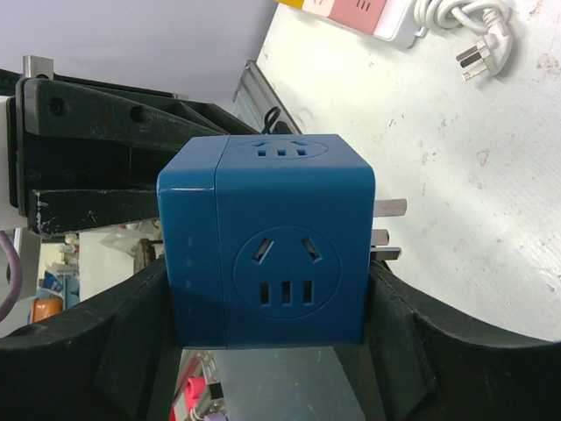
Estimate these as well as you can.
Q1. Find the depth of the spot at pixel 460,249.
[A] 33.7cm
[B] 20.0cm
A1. A

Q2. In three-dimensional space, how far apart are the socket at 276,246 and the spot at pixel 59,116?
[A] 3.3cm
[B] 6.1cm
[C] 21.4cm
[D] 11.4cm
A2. D

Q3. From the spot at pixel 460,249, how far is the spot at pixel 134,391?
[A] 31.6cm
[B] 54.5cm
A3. A

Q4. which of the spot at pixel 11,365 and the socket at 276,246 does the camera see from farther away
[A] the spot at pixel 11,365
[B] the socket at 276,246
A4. B

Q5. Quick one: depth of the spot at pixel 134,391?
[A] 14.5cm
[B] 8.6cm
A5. B

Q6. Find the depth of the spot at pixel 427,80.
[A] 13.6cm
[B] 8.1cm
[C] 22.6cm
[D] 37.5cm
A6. D

